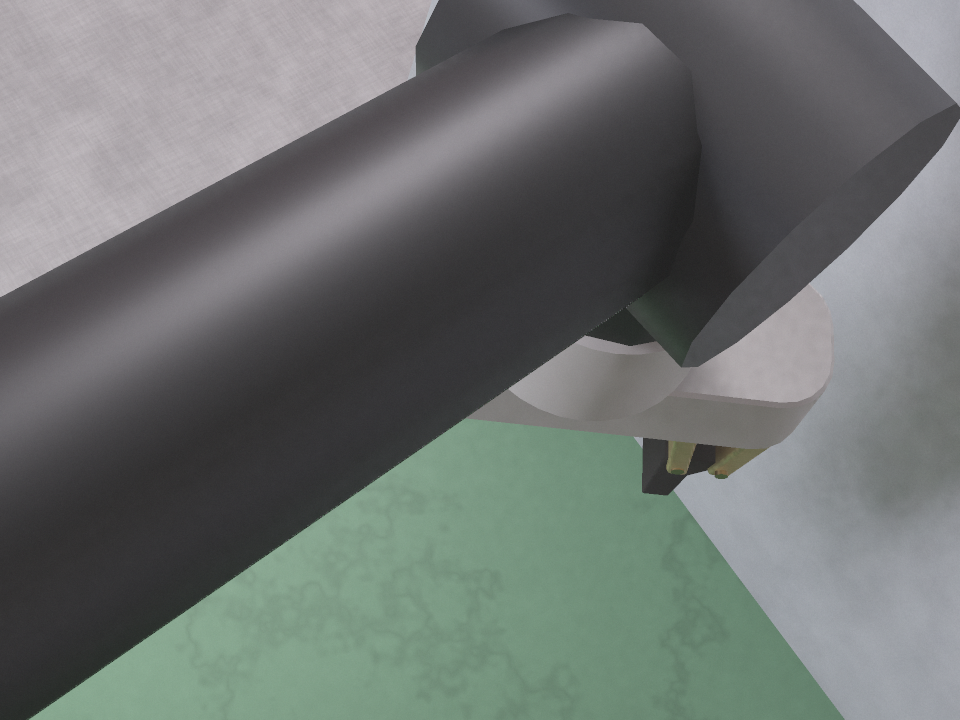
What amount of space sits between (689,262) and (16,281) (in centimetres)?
136.9

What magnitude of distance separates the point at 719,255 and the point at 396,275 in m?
0.09

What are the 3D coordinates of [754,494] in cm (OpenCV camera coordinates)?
(11.5, 5.7, 84.9)

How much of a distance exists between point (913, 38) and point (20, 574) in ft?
1.27

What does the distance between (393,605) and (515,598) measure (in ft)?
0.18

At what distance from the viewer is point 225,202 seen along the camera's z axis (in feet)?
1.29

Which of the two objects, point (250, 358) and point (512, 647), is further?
point (512, 647)

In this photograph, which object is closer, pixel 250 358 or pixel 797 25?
pixel 250 358

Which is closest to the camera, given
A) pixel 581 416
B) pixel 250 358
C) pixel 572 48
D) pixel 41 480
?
pixel 41 480

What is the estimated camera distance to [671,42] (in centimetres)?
44.8

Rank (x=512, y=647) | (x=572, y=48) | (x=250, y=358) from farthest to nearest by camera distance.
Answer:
(x=512, y=647), (x=572, y=48), (x=250, y=358)

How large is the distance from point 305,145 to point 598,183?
62 mm

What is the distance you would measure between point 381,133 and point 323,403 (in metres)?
0.07

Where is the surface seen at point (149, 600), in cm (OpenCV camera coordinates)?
(-5.9, 4.3, 36.0)

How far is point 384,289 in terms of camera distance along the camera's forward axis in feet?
1.27

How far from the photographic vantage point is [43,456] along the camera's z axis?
342 millimetres

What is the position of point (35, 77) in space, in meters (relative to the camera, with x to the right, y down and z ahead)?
(-0.404, -0.257, 1.836)

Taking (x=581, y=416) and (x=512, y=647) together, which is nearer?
(x=581, y=416)

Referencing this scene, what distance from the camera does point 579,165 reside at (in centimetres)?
42.3

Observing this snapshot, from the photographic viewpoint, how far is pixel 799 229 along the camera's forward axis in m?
0.45

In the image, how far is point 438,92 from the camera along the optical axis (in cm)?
42.6

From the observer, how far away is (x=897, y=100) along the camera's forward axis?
448mm

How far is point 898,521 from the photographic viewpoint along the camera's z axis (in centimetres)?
76.8
